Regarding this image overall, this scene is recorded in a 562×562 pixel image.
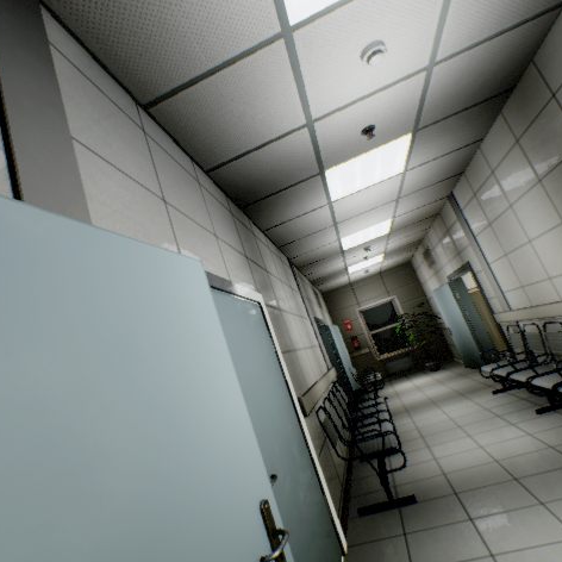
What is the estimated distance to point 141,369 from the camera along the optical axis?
1.03 m

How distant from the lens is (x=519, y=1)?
2720 mm

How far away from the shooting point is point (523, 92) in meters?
3.82

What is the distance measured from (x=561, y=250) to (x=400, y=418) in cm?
387

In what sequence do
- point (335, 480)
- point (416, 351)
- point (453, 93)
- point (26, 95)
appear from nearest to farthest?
point (26, 95) → point (453, 93) → point (335, 480) → point (416, 351)

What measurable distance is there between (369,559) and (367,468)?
2028 mm

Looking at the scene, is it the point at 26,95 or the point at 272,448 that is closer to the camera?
the point at 26,95

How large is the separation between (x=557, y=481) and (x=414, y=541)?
4.08ft

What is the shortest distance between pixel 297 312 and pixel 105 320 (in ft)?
15.7

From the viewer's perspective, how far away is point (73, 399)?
78 centimetres

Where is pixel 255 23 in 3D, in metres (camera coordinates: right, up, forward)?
(-0.15, 1.42, 2.08)

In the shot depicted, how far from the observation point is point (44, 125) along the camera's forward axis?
4.06 ft

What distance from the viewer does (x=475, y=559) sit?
2.53 meters

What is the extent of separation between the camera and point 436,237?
864 cm

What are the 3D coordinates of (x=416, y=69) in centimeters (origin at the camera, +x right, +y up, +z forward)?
(103, 164, 302)

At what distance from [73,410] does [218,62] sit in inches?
84.8

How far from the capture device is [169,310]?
1.28m

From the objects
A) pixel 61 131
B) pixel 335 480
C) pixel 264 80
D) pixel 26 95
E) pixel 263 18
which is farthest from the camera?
pixel 335 480

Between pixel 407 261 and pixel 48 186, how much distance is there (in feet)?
40.2

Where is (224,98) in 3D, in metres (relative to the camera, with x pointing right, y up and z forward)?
(-0.39, 1.24, 2.54)

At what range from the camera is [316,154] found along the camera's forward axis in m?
3.75

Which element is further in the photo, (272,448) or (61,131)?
(272,448)

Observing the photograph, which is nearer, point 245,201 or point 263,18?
point 263,18
